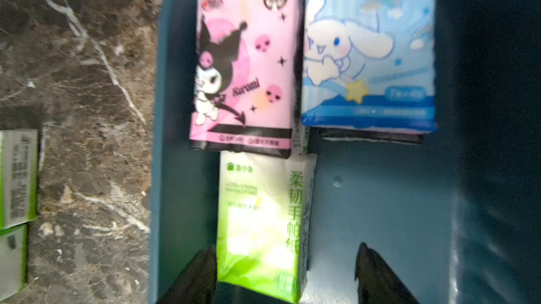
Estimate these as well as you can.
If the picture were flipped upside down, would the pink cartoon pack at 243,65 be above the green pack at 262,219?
no

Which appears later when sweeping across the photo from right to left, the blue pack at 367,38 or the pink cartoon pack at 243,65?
the pink cartoon pack

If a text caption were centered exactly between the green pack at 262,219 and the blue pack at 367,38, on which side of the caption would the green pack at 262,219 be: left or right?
left

